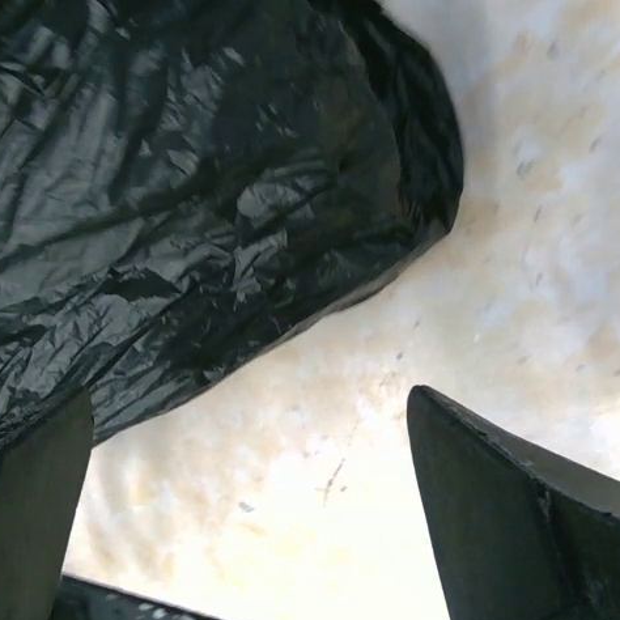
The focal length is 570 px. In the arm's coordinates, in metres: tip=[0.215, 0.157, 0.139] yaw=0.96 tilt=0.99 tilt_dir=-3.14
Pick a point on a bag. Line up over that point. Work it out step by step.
Bag: pixel (63, 196)
Going straight down, the gripper lands at: (443, 343)
Gap right in the image ≈ -0.079 m
Gap up in the image ≈ 0.056 m
Image right, in the arm's axes = (cos(yaw), sin(yaw)) = (cos(0.96), sin(0.96)) = (0.574, 0.819)
Image up, in the arm's axes = (-sin(yaw), cos(yaw)) = (-0.819, 0.574)
Move = gap right × image right + gap up × image up = -0.079 × (0.574, 0.819) + 0.056 × (-0.819, 0.574) = (-0.091, -0.033) m
Goal = tip + move = (0.215, 0.157) + (-0.091, -0.033) = (0.124, 0.124) m
Distance to move = √((-0.091)² + (-0.033)²) = 0.097 m
Lined up already (within 0.02 m)? 0.097 ≥ 0.02, so no
